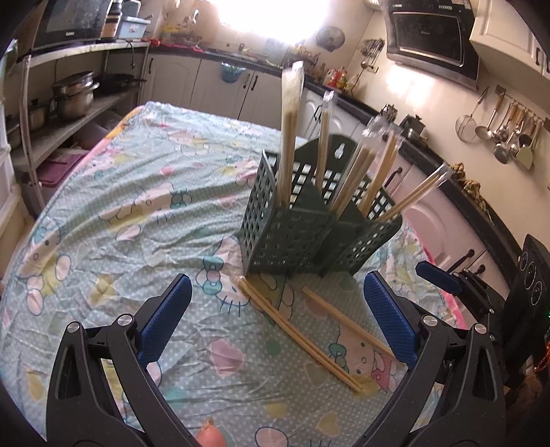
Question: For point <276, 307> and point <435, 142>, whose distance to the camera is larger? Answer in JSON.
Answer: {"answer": "point <435, 142>"}

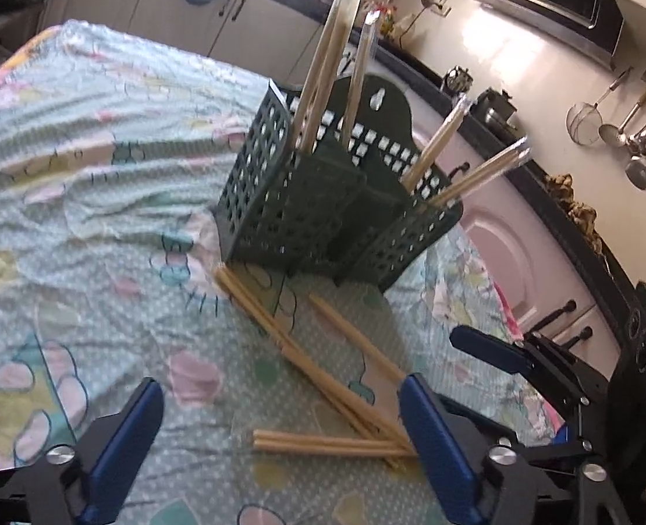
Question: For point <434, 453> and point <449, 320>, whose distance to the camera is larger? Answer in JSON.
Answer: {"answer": "point <449, 320>"}

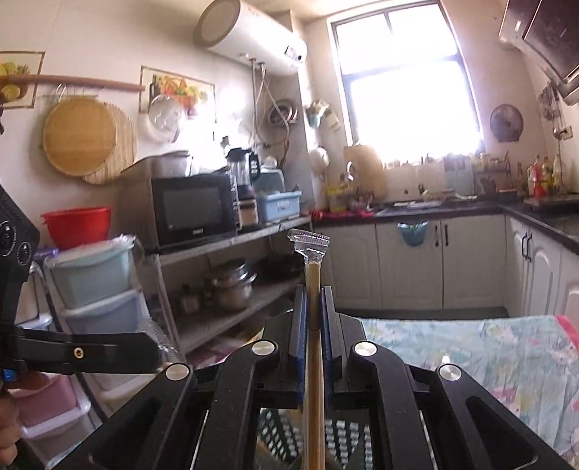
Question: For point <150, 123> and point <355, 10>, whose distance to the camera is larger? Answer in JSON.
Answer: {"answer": "point <355, 10>"}

